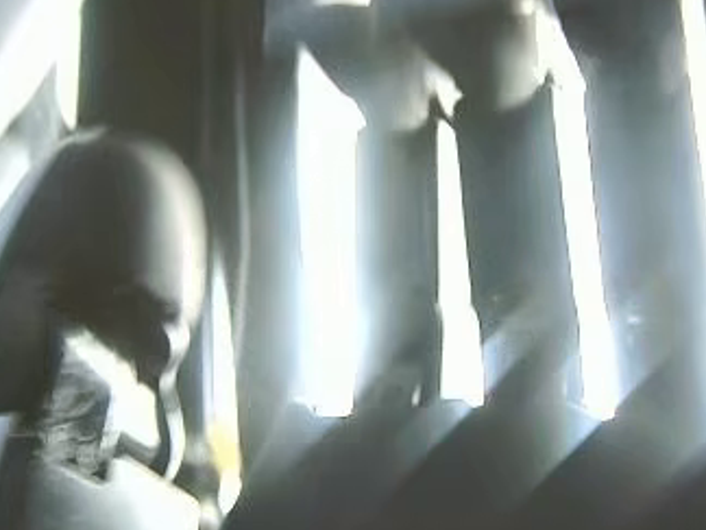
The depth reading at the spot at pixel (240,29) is 73.3 centimeters.
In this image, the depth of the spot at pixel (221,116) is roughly 75.2 centimeters.
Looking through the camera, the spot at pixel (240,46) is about 73.7 centimeters away.
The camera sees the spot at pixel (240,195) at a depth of 73.7 centimeters.
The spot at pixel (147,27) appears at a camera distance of 76.0 centimeters.
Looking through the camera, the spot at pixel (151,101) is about 77.7 centimeters away.
